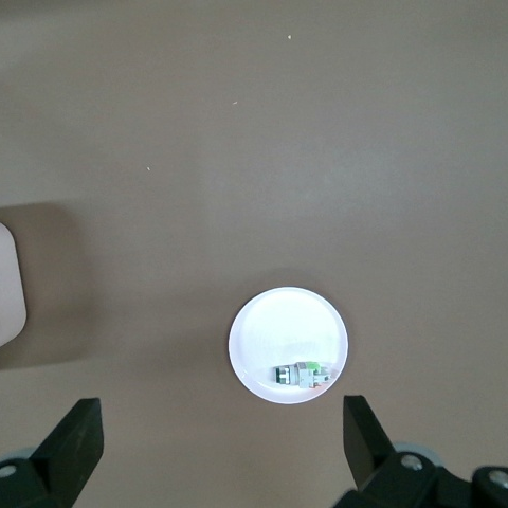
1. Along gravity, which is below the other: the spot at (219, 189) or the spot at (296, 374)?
The spot at (219, 189)
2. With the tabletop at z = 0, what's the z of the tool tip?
~0.478 m
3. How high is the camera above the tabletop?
~0.637 m
